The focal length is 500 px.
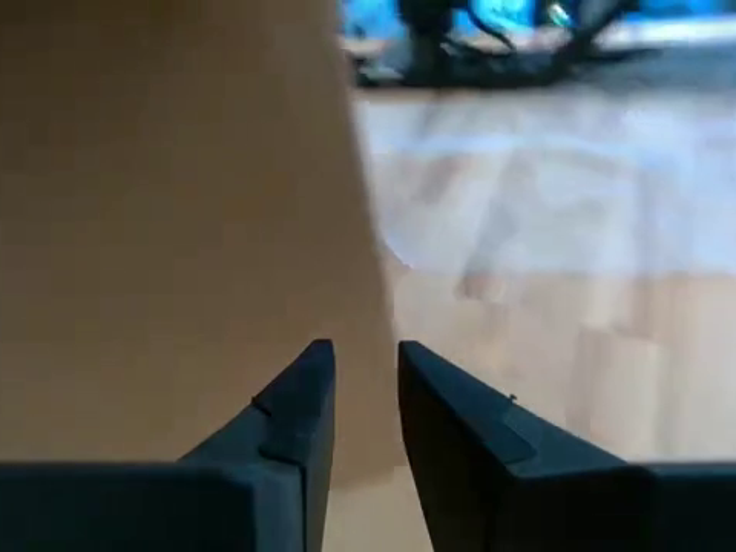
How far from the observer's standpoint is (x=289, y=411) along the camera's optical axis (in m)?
0.070

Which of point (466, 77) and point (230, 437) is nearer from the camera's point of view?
point (230, 437)

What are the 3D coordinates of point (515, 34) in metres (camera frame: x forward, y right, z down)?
(0.590, 0.169, -0.279)

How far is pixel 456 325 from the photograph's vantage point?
35.8cm

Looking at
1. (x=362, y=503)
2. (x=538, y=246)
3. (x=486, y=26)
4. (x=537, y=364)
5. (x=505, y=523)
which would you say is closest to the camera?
(x=505, y=523)

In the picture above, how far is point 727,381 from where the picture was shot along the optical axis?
0.983 feet

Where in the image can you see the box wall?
[60,230]

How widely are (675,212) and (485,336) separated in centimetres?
19.1

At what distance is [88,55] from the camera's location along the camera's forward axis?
0.385ft

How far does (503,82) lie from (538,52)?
1.81 inches

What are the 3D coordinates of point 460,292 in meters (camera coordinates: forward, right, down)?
(0.381, 0.069, 0.012)

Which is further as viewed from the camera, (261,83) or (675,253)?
(675,253)

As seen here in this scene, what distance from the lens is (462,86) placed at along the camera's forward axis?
61.7 cm

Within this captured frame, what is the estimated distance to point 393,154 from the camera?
54.2cm

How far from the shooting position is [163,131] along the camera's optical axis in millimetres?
133

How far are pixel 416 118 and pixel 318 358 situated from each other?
1.768 feet

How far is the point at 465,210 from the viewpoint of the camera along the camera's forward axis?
0.451 meters

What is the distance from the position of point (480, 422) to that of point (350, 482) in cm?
23.0
